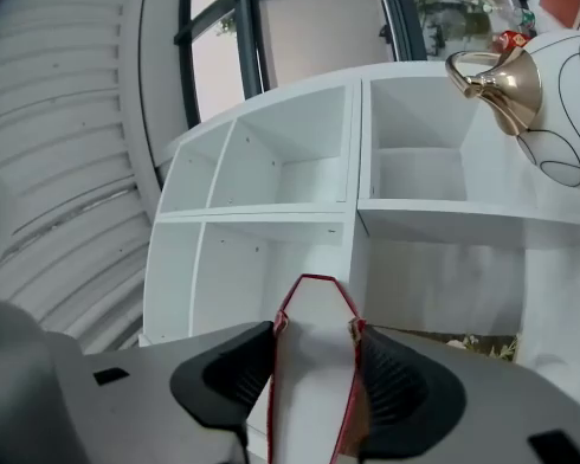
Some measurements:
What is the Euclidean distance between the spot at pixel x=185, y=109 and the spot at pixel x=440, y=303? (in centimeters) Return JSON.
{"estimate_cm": 200.2}
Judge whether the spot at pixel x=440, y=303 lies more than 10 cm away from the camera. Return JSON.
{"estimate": true}
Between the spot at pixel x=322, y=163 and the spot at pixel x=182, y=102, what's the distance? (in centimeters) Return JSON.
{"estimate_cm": 150.6}
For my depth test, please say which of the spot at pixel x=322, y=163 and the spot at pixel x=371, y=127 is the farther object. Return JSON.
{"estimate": "spot at pixel x=322, y=163"}
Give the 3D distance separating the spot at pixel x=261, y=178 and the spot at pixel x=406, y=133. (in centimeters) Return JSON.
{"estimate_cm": 43.4}
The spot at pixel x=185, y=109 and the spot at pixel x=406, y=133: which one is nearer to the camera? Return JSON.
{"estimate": "spot at pixel x=406, y=133"}
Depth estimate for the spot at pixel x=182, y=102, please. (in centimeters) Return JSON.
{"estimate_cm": 124.3}
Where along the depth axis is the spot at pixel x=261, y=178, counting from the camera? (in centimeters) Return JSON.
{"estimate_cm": 55.0}
